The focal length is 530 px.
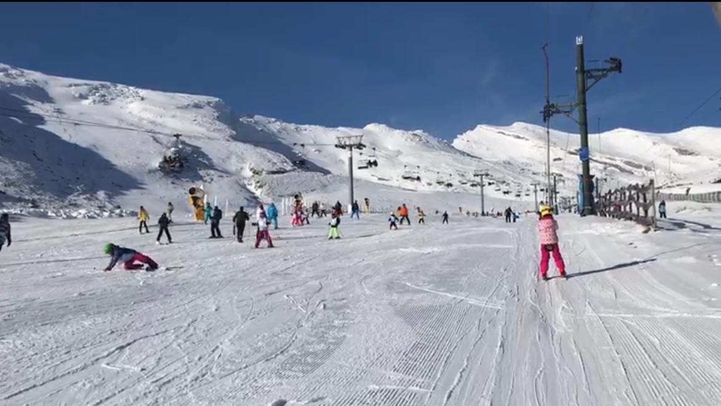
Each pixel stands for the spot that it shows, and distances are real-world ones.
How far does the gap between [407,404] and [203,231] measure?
2368 centimetres

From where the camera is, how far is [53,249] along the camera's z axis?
1864 centimetres

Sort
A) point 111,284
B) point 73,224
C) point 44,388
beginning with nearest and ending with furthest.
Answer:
1. point 44,388
2. point 111,284
3. point 73,224

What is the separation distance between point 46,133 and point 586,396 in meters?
80.3

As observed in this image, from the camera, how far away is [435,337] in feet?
19.2

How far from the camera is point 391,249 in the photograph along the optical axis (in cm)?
1609

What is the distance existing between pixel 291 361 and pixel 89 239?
2081 cm

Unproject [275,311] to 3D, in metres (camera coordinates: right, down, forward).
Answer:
(-1.16, 1.48, 7.29)

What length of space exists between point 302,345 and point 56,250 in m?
15.9

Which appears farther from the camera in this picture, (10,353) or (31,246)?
(31,246)

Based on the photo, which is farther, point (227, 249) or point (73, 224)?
point (73, 224)

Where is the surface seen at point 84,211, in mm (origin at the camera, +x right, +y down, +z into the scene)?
(-24024, 778, 46594)

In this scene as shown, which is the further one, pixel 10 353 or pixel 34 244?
pixel 34 244

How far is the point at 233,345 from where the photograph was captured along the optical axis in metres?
5.61

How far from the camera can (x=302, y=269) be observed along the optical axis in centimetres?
1176

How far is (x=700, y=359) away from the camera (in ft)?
15.8

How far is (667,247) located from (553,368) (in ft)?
31.5

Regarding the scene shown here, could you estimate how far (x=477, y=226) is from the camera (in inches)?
1115

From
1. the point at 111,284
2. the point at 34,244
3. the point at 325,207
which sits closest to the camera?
the point at 111,284

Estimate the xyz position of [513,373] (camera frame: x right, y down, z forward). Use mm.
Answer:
(1314, 1468, 4609)

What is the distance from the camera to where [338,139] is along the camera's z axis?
6000 centimetres

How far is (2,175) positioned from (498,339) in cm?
6089

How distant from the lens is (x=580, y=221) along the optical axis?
2653 cm
